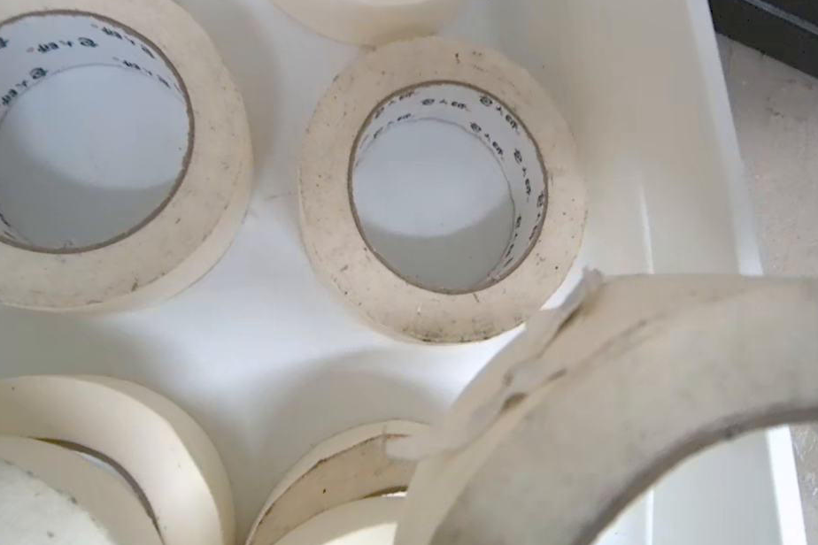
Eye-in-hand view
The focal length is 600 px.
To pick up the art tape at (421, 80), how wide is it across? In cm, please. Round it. 11 centimeters, roughly.
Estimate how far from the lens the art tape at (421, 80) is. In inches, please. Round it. Looks like 9 inches.
